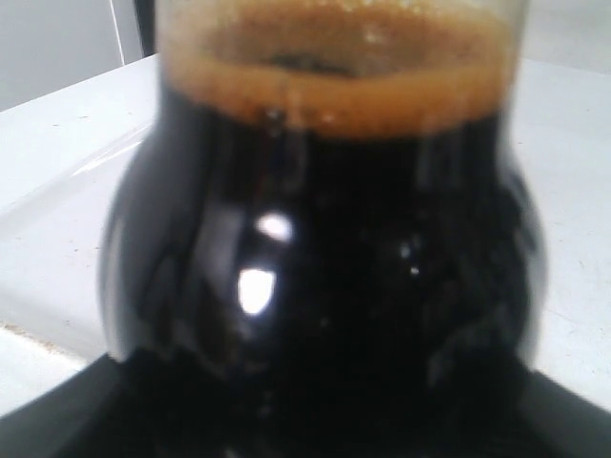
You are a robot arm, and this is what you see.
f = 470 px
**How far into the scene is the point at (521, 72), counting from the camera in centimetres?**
about 56.7 cm

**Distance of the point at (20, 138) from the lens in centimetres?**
about 42.0 cm

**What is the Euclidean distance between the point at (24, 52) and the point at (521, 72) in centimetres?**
about 57.8 cm

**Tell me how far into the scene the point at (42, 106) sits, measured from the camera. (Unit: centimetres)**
about 47.4 cm

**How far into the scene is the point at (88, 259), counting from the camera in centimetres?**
about 30.5 cm

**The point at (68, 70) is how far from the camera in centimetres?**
about 56.7 cm

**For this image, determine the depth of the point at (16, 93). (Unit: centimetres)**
about 54.9 cm

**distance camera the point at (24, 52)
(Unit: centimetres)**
about 53.9 cm

